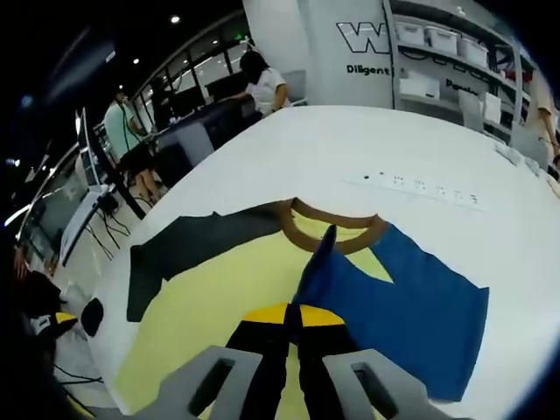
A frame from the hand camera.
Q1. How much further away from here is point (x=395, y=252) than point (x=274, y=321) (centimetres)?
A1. 11.0 cm.

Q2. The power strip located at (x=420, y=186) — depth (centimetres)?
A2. 26.5 cm.

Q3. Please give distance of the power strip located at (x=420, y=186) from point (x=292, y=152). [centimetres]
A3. 29.3 cm.

